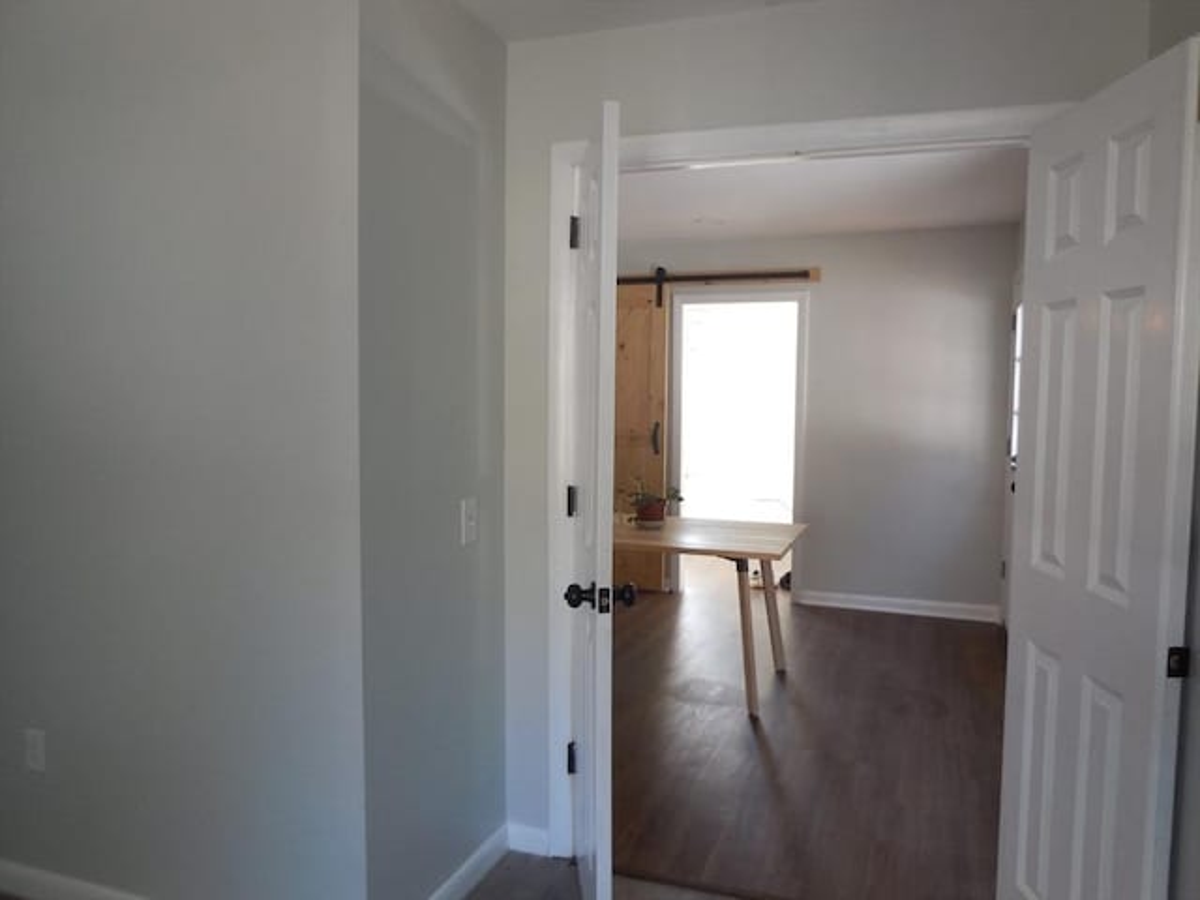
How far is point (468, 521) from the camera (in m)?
2.379
